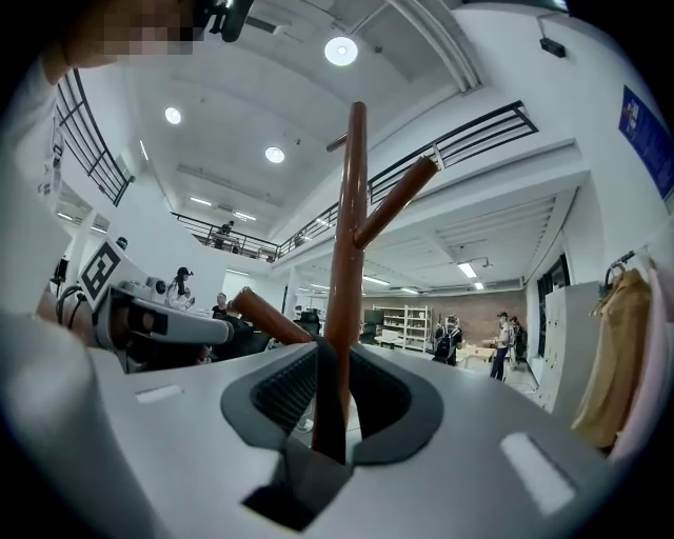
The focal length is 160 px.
What depth does the camera see point (390,184) at (meters)? Return JSON. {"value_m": 2.44}
What depth does the camera see point (258,250) at (meters)? Return JSON. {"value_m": 7.02}
What depth does the camera see point (281,305) at (meters)? Return JSON. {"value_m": 7.52}
